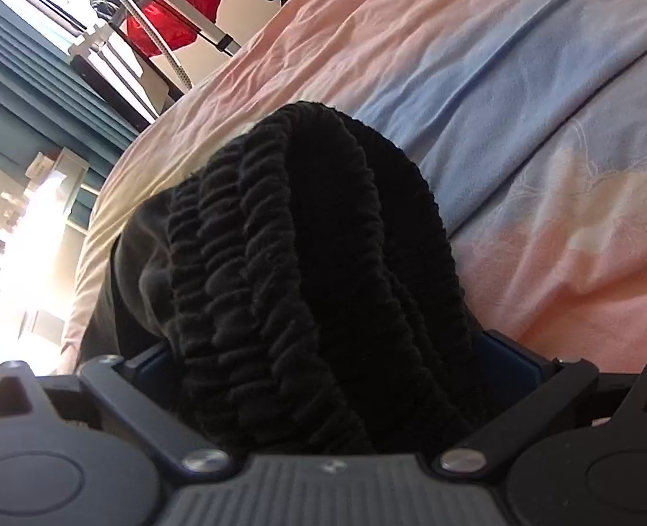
[INFO] the spot at (485, 292) depth value (mm): 212
[INFO] the spot at (501, 77) camera range (mm): 272
[INFO] farthest of the spot at (106, 3) and the spot at (607, 83): spot at (106, 3)
[INFO] the spot at (523, 87) depth from viewpoint (mm): 253
[INFO] the spot at (184, 172) observed depth (mm): 573
